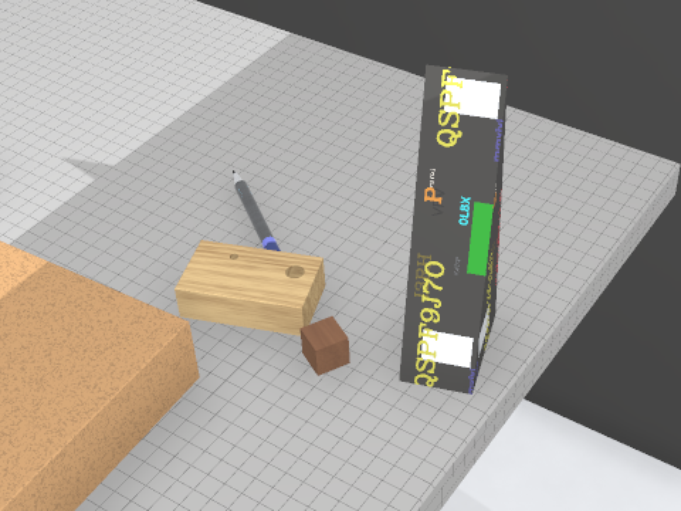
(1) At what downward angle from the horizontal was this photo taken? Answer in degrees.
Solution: about 41°
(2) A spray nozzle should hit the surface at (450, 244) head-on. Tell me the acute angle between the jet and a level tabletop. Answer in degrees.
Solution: about 21°
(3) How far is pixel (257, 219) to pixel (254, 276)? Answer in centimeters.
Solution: about 7 centimeters
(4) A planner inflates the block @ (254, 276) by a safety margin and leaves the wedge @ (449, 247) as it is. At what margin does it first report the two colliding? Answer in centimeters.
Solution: about 6 centimeters
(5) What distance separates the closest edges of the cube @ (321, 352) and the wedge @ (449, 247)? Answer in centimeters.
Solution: about 3 centimeters
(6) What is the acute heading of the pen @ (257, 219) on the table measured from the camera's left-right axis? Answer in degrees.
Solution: about 70°
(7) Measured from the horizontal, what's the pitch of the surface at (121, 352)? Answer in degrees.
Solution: about 0°
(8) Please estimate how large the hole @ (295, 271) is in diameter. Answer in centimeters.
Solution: about 1 centimeter
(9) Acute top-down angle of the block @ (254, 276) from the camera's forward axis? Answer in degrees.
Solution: about 72°
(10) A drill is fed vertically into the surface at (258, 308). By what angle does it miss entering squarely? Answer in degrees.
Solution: about 88°
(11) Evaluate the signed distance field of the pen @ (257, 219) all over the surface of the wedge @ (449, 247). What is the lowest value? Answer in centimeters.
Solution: about 10 centimeters
